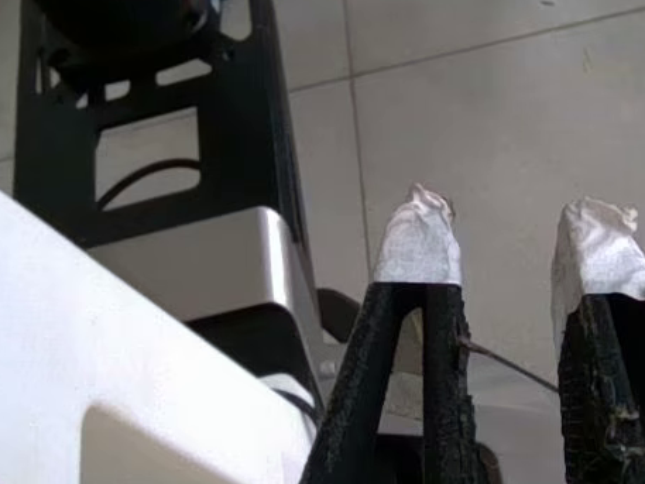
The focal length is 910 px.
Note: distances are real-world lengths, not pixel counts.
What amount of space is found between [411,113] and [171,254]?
73.5 centimetres

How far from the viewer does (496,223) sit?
103.0cm

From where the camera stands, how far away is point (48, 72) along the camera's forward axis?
0.544m

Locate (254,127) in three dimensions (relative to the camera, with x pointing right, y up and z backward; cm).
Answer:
(-3.4, 5.9, -48.2)

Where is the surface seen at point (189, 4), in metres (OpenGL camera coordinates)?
(-0.069, 0.127, -0.503)

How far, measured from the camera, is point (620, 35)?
108.3 cm

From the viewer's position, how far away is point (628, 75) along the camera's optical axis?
1054 mm

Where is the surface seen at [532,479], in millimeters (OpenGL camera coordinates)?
(149, -168, -631)

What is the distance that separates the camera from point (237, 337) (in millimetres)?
432

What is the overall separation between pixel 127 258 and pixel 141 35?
124mm

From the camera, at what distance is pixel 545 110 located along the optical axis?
107.4 cm

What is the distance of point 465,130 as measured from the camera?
1103 mm

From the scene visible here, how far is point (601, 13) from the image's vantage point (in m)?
1.109

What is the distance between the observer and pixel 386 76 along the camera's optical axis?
118.4 cm
